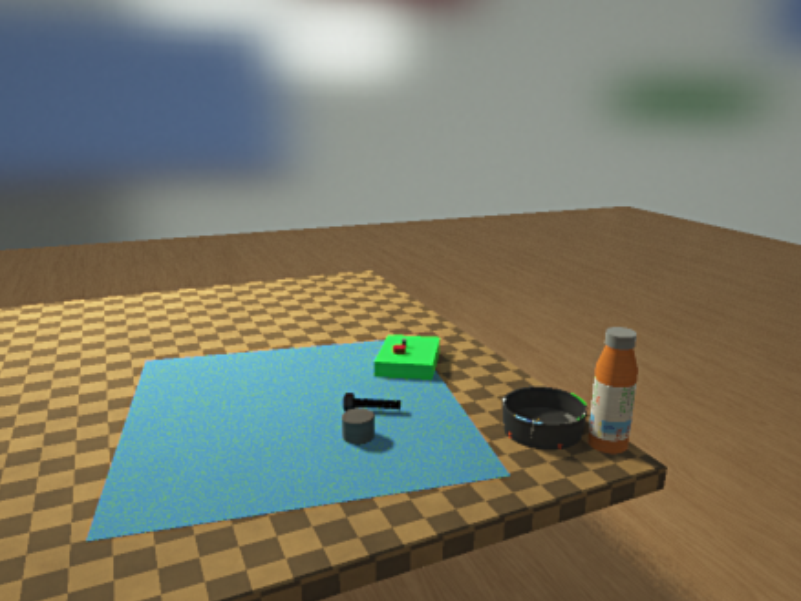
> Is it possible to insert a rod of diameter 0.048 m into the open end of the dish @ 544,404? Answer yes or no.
yes
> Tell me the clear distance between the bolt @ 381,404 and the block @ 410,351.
0.085 m
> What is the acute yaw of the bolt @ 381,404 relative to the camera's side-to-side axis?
7°
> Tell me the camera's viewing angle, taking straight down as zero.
73°
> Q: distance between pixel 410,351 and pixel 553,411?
0.221 m
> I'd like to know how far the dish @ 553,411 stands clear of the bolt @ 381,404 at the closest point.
0.118 m
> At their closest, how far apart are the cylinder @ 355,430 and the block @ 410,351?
0.139 m
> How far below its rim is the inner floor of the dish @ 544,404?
0.024 m
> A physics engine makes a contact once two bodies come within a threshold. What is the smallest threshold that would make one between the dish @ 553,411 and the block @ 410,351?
0.132 m
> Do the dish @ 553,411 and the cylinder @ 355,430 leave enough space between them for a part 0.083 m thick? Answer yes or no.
yes
